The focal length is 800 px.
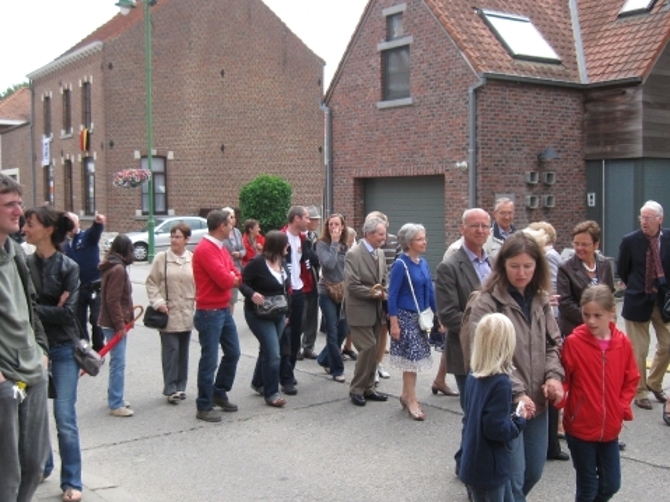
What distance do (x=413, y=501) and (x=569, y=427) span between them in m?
1.32

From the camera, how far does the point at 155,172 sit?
1258 inches

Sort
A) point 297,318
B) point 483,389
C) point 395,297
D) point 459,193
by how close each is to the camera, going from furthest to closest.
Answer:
1. point 459,193
2. point 297,318
3. point 395,297
4. point 483,389

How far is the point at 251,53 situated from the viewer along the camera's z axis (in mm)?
33509

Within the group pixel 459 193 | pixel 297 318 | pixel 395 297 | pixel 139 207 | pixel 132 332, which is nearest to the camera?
pixel 395 297

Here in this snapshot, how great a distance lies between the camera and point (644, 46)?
15.7m

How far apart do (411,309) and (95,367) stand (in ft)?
9.95

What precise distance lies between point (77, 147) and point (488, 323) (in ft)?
109

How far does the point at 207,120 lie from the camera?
107 ft

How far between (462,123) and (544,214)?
255 centimetres

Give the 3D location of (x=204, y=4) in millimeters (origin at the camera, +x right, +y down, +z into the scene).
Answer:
(-5295, -10021, 32481)

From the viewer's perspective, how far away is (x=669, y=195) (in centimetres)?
1585

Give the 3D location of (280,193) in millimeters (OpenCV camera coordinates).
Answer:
(-1811, -1905, 26649)

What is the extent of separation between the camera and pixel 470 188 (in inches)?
608

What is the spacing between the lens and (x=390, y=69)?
692 inches

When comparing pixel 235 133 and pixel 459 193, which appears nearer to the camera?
pixel 459 193

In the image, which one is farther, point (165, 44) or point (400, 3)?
point (165, 44)

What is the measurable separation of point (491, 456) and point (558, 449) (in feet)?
8.53

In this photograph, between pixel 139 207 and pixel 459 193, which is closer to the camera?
pixel 459 193

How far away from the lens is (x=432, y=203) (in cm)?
1680

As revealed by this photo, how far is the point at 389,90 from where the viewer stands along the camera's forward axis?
1763 centimetres

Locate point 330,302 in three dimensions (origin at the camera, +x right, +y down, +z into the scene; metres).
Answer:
(-0.05, 0.58, 9.11)

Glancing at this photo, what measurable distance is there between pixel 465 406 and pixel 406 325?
9.59ft
